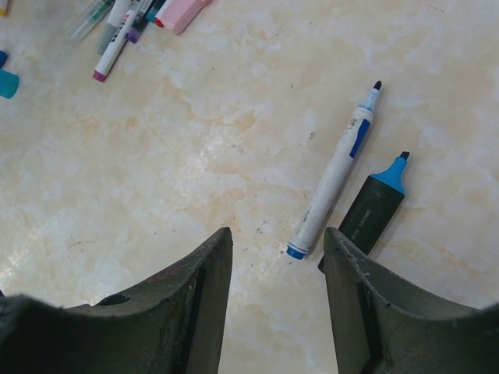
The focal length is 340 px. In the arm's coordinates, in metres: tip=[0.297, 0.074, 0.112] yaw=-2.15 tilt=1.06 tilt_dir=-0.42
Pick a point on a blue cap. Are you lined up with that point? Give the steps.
Blue cap: pixel (292, 252)
Where the gripper would land, going straight down: (313, 240)
Error right in the picture ~ -0.015 m
Error up in the picture ~ -0.008 m
Picture right, in the arm's axes = (cos(yaw), sin(yaw)) = (cos(-2.15), sin(-2.15)) = (-0.547, -0.837)
Picture up, in the arm's axes = (-sin(yaw), cos(yaw)) = (0.837, -0.547)
Move = error right * picture right + error up * picture up = -0.015 * (-0.547, -0.837) + (-0.008) * (0.837, -0.547) = (0.002, 0.017) m
New position = tip + move = (0.297, 0.074) + (0.002, 0.017) = (0.299, 0.091) m
Distance to move = sqrt(0.002**2 + 0.017**2) = 0.017 m
Lined up (within 0.02 m)? 0.017 < 0.02, so yes
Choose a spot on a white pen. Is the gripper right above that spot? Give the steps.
White pen: pixel (308, 229)
Where the gripper would land, going straight down: (313, 240)
Error right in the picture ~ -0.004 m
Error up in the picture ~ 0.008 m
Picture right, in the arm's axes = (cos(yaw), sin(yaw)) = (cos(-2.15), sin(-2.15)) = (-0.547, -0.837)
Picture up, in the arm's axes = (-sin(yaw), cos(yaw)) = (0.837, -0.547)
Move = error right * picture right + error up * picture up = -0.004 * (-0.547, -0.837) + 0.008 * (0.837, -0.547) = (0.009, -0.001) m
New position = tip + move = (0.297, 0.074) + (0.009, -0.001) = (0.306, 0.073) m
Distance to move = sqrt(0.009**2 + (-0.001)**2) = 0.009 m
Lined up (within 0.02 m)? 0.009 < 0.02, so yes
